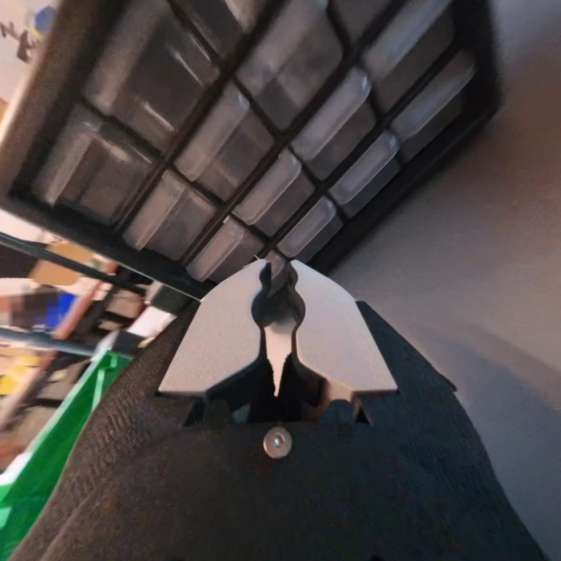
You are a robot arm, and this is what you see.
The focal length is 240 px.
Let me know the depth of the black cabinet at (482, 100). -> 16.9 centimeters
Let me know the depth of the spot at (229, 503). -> 4.1 centimeters
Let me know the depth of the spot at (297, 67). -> 13.4 centimeters
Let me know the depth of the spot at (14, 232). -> 233.6 centimeters
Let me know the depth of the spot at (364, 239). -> 21.6 centimeters
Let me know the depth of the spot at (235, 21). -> 11.4 centimeters
